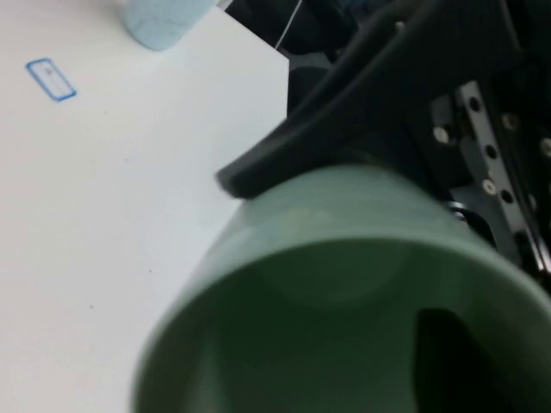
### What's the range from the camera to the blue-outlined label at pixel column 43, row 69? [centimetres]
42.5 centimetres

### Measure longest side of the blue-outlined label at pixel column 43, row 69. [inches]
1.6 inches

